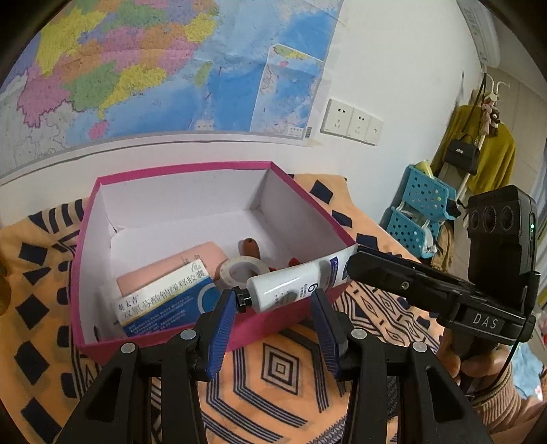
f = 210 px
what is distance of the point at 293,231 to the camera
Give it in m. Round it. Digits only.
0.33
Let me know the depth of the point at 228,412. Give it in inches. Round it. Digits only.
6
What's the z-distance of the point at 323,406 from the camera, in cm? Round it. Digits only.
18
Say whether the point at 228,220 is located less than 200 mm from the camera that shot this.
No.
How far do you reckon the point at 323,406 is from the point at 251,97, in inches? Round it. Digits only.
19
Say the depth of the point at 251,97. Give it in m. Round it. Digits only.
0.32
